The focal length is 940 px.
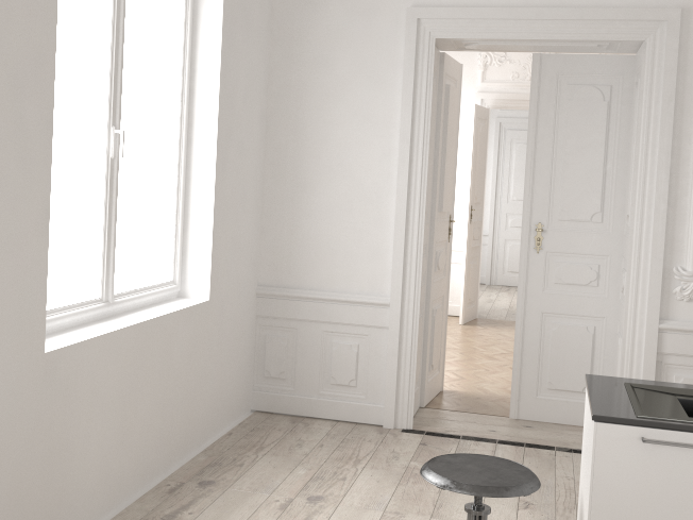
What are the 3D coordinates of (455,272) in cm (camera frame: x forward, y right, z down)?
(1100, 126, 14)

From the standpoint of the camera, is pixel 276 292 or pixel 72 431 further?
pixel 276 292

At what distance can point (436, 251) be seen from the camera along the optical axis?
653cm

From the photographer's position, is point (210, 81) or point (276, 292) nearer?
point (210, 81)

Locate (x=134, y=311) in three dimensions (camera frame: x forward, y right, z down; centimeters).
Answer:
(463, -105, 25)

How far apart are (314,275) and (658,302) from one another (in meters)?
2.06

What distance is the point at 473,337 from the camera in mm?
9587

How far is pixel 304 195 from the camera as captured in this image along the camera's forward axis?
5949mm

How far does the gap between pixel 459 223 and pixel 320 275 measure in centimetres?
524

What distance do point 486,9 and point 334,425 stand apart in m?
2.70

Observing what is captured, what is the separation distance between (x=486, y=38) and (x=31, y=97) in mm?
3214

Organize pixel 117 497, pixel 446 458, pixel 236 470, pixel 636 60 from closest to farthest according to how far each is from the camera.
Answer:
pixel 446 458 → pixel 117 497 → pixel 236 470 → pixel 636 60

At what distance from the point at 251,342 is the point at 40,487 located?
2549mm

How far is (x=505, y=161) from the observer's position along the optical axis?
1459 centimetres

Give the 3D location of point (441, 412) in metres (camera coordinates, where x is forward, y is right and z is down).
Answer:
(6.41, 0.64, 1.02)

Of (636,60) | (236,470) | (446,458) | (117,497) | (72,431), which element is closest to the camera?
(446,458)

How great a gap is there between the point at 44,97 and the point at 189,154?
1.83 metres

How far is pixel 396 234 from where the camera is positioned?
5795mm

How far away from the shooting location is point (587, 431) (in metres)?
3.14

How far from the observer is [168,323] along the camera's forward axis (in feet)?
15.2

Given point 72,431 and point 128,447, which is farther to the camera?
point 128,447

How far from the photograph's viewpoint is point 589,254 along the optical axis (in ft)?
20.2

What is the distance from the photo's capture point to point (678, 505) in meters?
2.76
